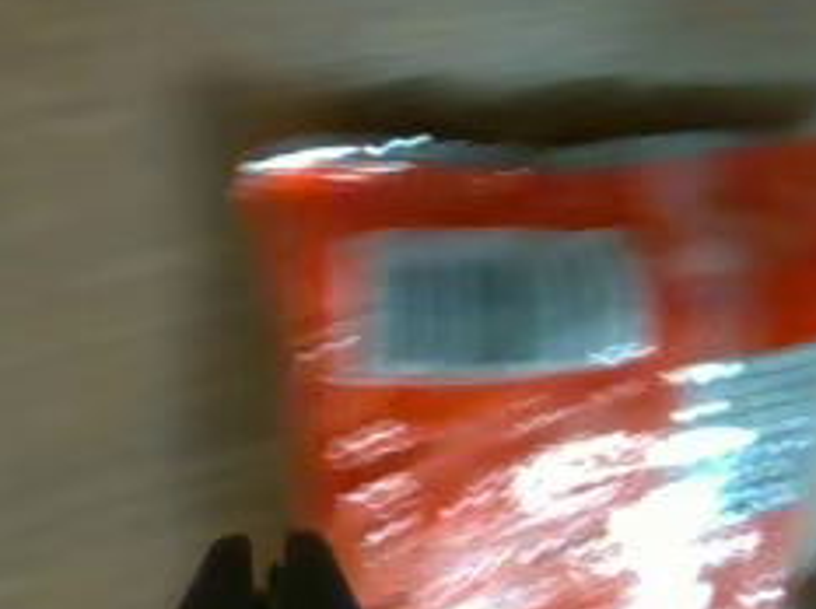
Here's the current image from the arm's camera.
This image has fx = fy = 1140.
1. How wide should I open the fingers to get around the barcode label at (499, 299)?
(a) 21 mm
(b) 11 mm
a
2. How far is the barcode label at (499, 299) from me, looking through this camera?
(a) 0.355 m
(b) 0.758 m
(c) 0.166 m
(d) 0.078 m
c
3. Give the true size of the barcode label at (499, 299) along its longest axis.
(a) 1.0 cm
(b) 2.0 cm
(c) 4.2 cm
c
